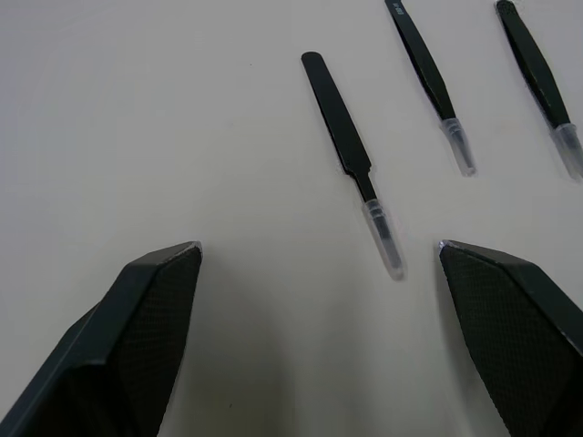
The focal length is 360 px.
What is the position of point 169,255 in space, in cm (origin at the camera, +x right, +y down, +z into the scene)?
(-2.8, 0.9, 8.2)

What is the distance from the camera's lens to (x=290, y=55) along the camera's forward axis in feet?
0.449

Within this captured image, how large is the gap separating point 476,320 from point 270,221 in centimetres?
6.0

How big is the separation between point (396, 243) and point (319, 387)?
1.78 inches

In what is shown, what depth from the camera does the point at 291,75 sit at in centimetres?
13.3

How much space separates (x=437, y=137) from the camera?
123 millimetres

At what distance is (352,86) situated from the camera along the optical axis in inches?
5.18

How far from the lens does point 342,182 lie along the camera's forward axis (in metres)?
0.114

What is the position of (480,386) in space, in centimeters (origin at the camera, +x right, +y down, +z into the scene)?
(4.8, 4.3, 9.0)

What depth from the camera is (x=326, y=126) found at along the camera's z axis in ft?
0.404

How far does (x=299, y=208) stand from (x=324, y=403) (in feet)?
0.178

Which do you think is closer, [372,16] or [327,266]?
[327,266]

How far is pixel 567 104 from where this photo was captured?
127mm

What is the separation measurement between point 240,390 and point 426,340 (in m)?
0.050

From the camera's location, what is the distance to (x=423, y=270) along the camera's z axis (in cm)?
10.2

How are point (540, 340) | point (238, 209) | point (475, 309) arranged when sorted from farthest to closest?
point (238, 209) > point (475, 309) > point (540, 340)

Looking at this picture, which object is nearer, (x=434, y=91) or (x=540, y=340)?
(x=540, y=340)

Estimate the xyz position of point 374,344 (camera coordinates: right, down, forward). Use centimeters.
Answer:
(2.2, 3.3, 9.4)

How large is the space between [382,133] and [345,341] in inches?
2.76

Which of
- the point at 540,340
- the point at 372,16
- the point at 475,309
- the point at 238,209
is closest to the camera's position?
the point at 540,340

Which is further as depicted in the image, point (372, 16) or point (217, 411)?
point (372, 16)

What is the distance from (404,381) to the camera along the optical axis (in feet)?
0.298
